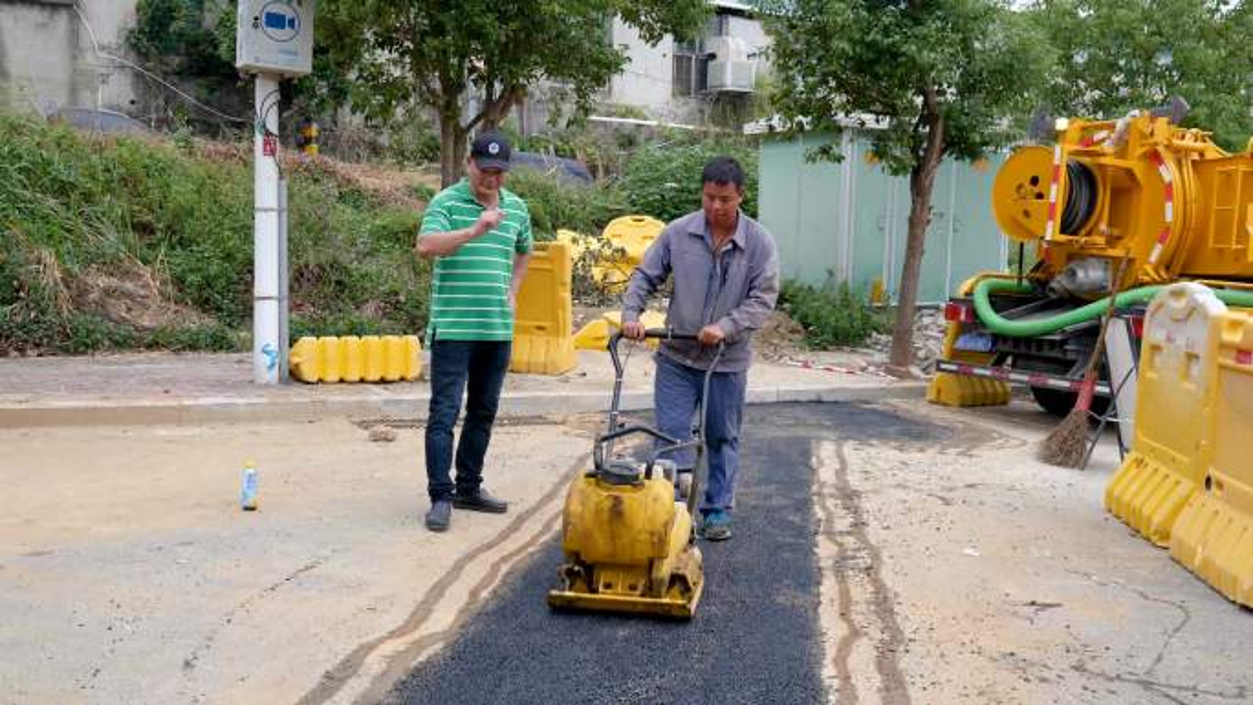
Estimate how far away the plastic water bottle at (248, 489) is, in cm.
651.2
